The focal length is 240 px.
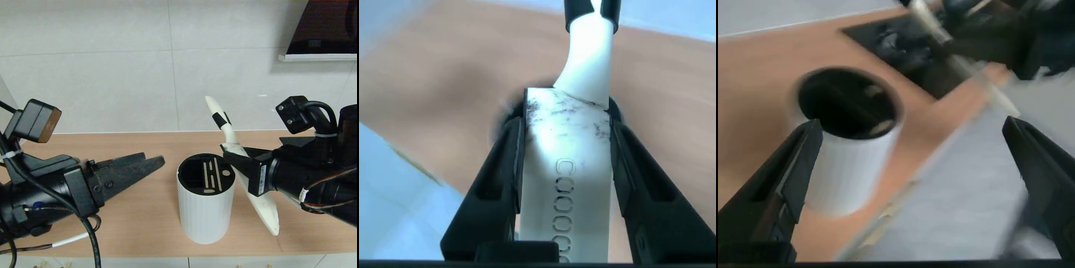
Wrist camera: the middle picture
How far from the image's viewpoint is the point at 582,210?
12.0 centimetres

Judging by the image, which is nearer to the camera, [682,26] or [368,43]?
[682,26]

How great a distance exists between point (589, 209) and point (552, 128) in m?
0.04

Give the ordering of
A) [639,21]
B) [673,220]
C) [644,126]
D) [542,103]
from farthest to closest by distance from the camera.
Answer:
[639,21] → [644,126] → [542,103] → [673,220]

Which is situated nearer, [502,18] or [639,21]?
[639,21]

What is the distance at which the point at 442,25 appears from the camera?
3.137 feet

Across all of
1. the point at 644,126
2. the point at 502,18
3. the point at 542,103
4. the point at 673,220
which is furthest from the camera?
the point at 502,18

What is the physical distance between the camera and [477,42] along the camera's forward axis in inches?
32.43

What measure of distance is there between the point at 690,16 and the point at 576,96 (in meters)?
0.60

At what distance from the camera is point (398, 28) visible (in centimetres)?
95.5

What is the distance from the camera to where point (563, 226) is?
0.393ft

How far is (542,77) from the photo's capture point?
639 mm

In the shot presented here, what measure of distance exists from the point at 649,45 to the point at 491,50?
467mm

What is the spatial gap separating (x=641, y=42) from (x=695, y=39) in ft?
0.42

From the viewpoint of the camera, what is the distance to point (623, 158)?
104 mm

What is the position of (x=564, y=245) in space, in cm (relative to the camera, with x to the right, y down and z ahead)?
(1.3, 5.5, 11.8)

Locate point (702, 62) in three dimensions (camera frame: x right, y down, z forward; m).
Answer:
(0.376, -0.161, 0.530)

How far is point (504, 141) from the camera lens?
0.376ft

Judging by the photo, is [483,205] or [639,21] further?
[639,21]

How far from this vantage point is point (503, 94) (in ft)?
2.09

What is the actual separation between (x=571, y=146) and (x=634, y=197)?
45 millimetres

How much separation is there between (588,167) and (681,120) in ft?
1.39

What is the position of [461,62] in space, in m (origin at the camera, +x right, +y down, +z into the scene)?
(-0.241, -0.228, 0.781)
